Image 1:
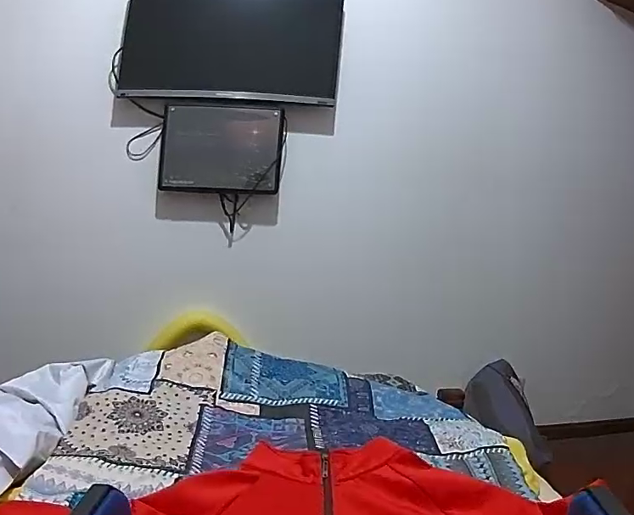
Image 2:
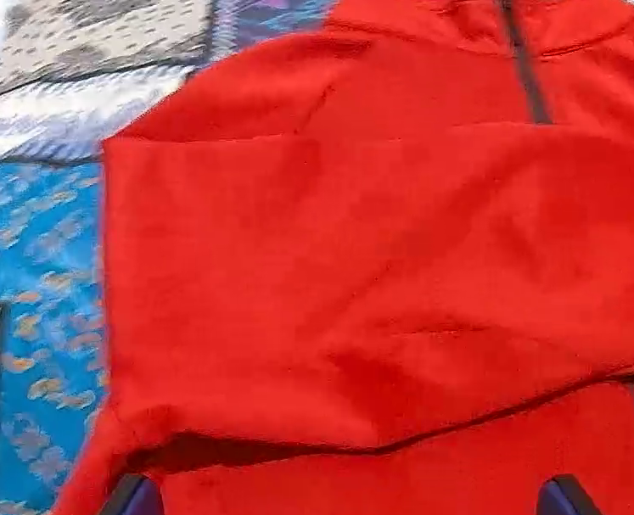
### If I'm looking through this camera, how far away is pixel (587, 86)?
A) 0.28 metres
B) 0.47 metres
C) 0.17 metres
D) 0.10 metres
A

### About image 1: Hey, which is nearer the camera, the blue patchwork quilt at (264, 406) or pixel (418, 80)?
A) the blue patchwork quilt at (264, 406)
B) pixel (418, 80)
A

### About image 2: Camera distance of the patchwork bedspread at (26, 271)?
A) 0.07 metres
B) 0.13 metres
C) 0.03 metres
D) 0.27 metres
D

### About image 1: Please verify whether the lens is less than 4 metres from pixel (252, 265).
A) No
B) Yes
B

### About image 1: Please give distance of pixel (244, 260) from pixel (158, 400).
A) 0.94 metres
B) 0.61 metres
A

